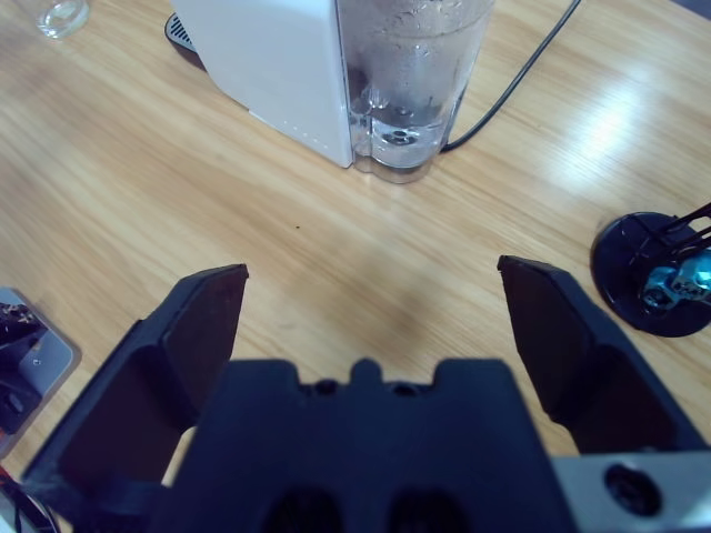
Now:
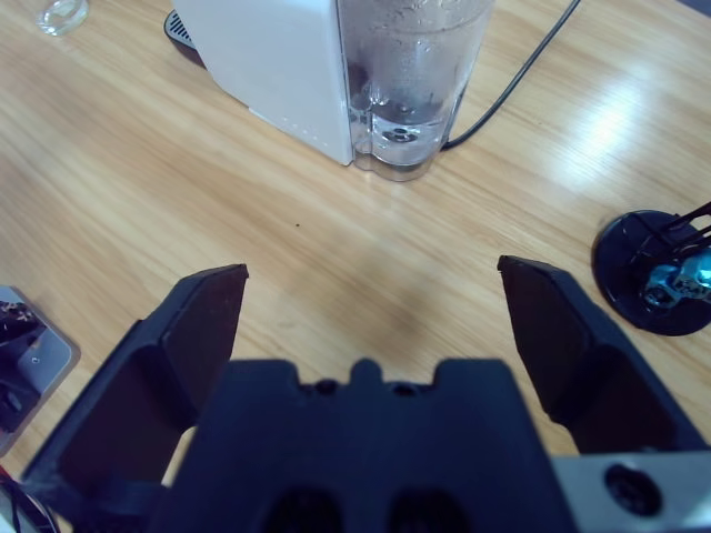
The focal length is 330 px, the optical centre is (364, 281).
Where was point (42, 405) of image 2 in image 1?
[43, 407]
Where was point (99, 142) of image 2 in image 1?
[100, 145]
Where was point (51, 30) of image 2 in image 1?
[52, 33]
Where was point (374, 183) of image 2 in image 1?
[374, 185]
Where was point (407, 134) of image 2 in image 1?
[406, 137]
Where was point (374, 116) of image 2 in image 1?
[374, 119]
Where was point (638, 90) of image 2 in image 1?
[636, 92]
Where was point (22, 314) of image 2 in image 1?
[24, 316]
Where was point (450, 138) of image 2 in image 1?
[449, 140]
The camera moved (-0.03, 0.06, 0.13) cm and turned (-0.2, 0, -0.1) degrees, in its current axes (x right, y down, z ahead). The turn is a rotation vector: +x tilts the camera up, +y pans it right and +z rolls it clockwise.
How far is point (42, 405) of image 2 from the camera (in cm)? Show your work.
Same point in image 1: (43, 407)
Lens distortion: too large to triangulate
Depth ≈ 26.4 cm
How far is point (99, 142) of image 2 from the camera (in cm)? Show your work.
Same point in image 1: (100, 145)
Lens distortion: small
Corrected for the turn = (100, 145) rotated by (0.2, 0, 0.1) degrees = (100, 143)
Parallax in x = 100 - 99 = 1 px, too small to triangulate
Depth ≈ 33.5 cm
